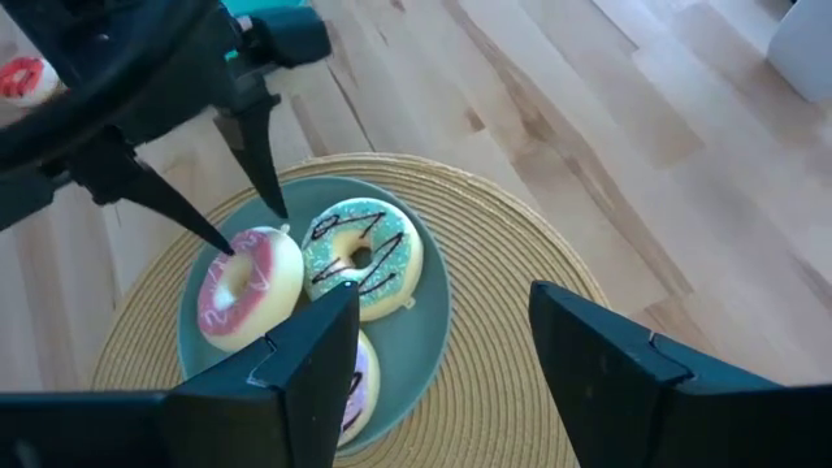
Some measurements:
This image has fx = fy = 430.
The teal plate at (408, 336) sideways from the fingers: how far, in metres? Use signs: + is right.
-0.013

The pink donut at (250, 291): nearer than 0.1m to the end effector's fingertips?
No.

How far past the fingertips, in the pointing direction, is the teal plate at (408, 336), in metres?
0.136

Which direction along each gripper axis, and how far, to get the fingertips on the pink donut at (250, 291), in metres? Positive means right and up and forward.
(-0.105, -0.062, 0.122)

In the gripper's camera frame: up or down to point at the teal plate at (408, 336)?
down

